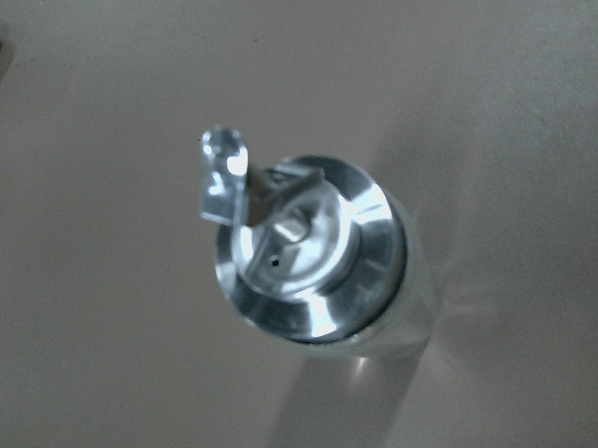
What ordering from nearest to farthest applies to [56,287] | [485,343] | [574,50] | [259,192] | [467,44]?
[259,192], [485,343], [574,50], [467,44], [56,287]

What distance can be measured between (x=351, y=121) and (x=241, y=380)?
0.190 metres

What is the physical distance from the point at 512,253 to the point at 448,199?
0.048 metres

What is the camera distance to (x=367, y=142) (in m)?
0.295

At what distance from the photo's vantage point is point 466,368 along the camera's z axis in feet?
0.779

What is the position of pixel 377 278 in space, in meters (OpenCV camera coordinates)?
(0.019, 0.014, 0.105)

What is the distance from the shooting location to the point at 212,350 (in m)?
0.293

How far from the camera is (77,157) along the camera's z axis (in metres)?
0.391

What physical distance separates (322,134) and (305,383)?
168 millimetres

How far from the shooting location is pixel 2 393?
1.137ft

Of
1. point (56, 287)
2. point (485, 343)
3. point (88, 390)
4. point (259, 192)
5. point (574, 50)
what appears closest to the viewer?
point (259, 192)

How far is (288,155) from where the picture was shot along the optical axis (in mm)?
315

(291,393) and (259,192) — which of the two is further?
(291,393)

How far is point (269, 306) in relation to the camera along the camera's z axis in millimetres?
112

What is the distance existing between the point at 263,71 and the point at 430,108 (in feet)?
0.446

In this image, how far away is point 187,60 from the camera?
37.6 cm

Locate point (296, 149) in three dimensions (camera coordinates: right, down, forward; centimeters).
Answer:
(-0.3, -5.3, 31.3)

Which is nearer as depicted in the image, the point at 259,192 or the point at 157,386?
the point at 259,192

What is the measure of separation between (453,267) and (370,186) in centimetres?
16.6

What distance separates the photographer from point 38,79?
0.442 metres

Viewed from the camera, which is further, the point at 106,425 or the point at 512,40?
the point at 106,425

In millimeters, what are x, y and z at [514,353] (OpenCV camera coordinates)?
(115, 70, 232)

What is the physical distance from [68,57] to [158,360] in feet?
1.063
